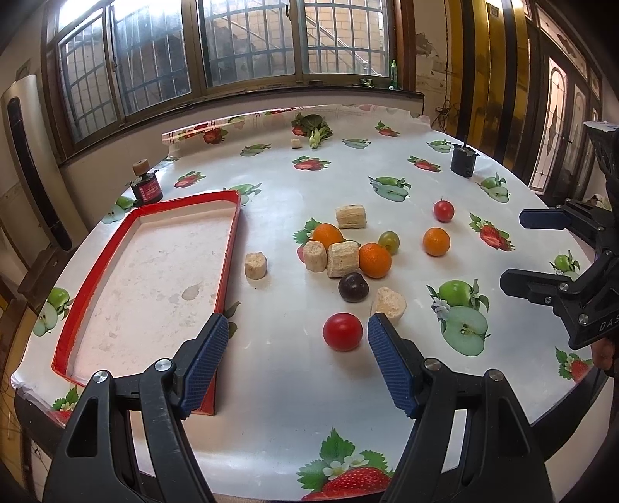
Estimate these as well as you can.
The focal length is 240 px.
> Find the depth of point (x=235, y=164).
50.2cm.
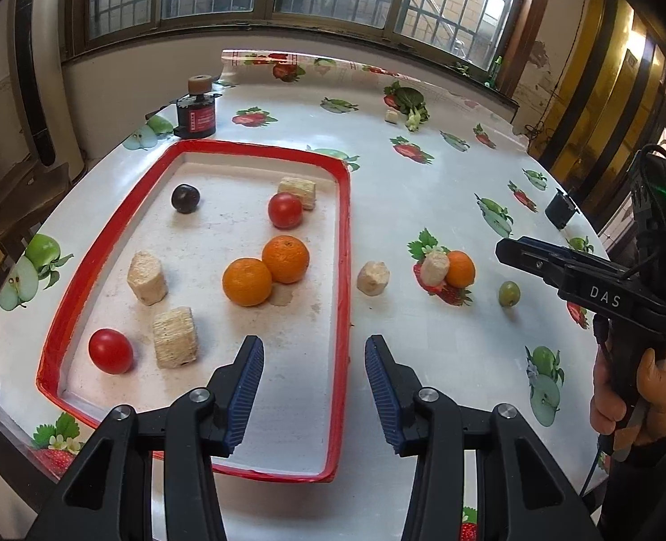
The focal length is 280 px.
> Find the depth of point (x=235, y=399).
7.5cm.
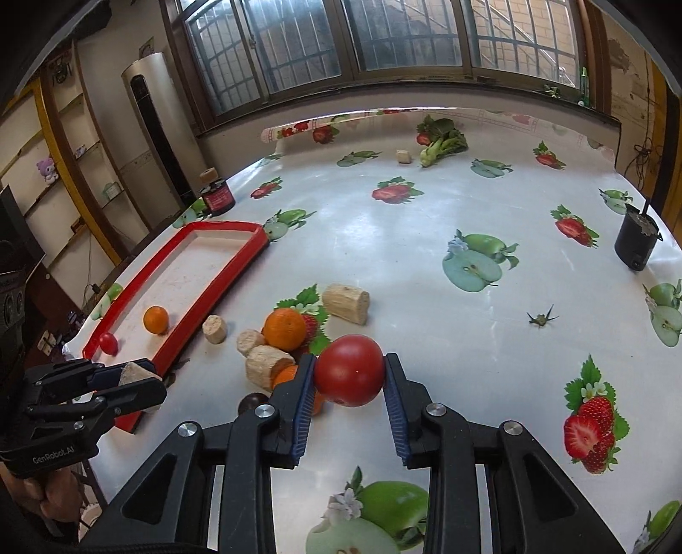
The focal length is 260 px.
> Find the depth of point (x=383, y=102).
105.2cm.
